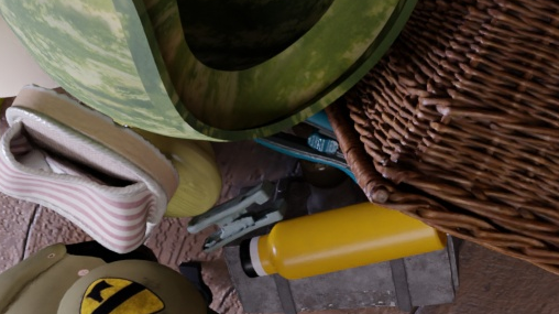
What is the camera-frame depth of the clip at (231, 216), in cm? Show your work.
Opposite edges: (187, 232), (286, 182)
True span across the view ≈ 8.0 cm
Span in pixels = √((286 − 187)² + (232 − 182)²) = 111 px
Focal length ≈ 1010 px
Depth = focal length × true span / span in pixels = 1010 × 8.0 / 111 = 72.8 cm
